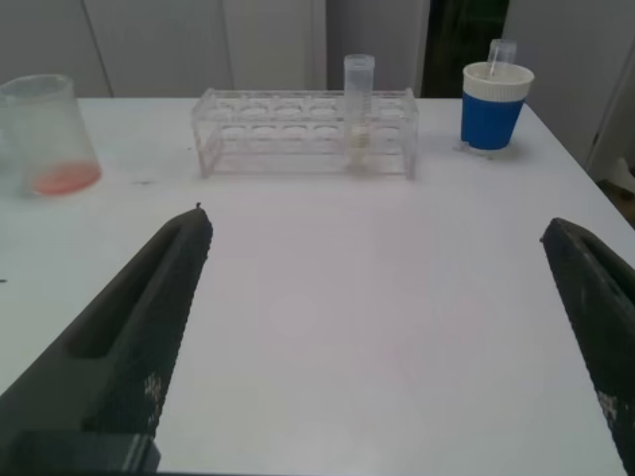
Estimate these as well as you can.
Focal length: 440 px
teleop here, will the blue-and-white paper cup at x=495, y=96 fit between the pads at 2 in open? no
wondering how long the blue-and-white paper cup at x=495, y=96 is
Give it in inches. 3.5
